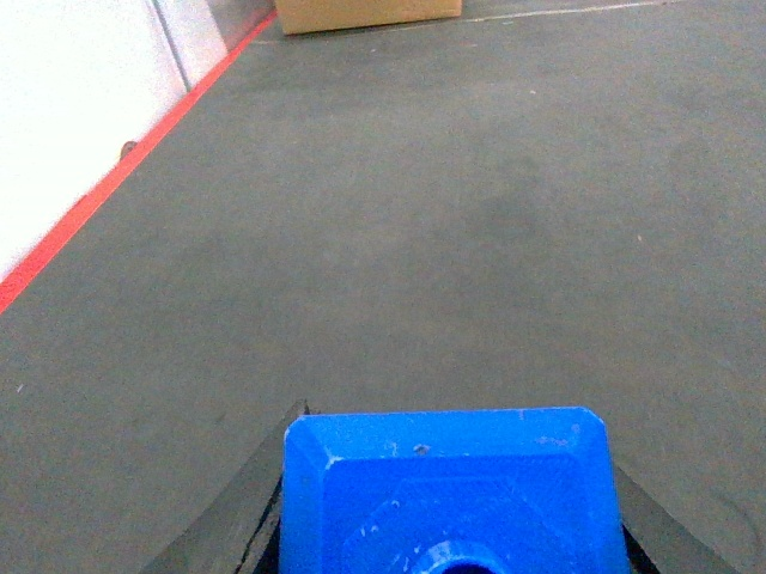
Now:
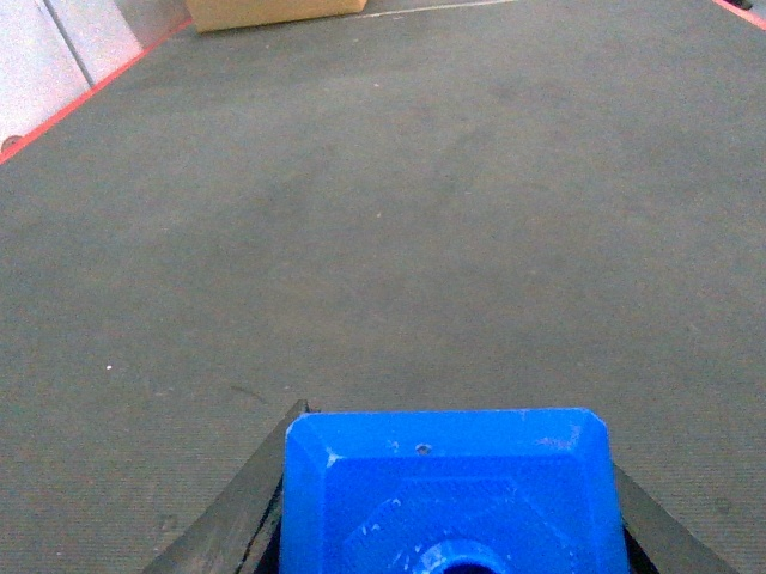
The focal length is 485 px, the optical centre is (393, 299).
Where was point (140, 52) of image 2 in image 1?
[227, 54]
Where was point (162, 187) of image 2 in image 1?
[344, 200]
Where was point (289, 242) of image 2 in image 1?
[550, 268]
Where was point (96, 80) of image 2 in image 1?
[192, 84]
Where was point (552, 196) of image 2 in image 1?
out of view
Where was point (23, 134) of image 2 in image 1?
[137, 140]
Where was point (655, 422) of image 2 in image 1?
out of view
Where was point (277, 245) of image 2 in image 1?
[537, 272]
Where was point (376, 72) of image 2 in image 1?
[520, 78]
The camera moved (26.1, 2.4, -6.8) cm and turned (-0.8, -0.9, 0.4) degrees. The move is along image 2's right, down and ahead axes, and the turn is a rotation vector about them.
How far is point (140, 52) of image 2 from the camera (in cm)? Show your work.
Same point in image 1: (227, 54)
Lens distortion: small
Without the rotation = (227, 54) rotated by (0.8, 0.9, -0.4) degrees = (233, 48)
Parallax in x = 233 - 140 = 93 px
Pixels from centre = 233 - 393 = -160 px
Depth = (focal length × move right - pixels from centre × move ahead) / parallax = (485 × 26.1 - (-160) × (-6.8)) / 93 = (12658.5 - 1088) / 93 = 11570.5 / 93 = 124.4 cm
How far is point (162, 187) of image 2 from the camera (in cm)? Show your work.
Same point in image 1: (344, 200)
Lens distortion: small
Without the rotation = (344, 200) rotated by (0.8, 0.9, -0.4) degrees = (351, 193)
Parallax in x = 351 - 162 = 189 px
Pixels from centre = 351 - 393 = -42 px
Depth = (focal length × move right - pixels from centre × move ahead) / parallax = (485 × 26.1 - (-42) × (-6.8)) / 189 = (12658.5 - 285.6) / 189 = 12372.9 / 189 = 65.5 cm
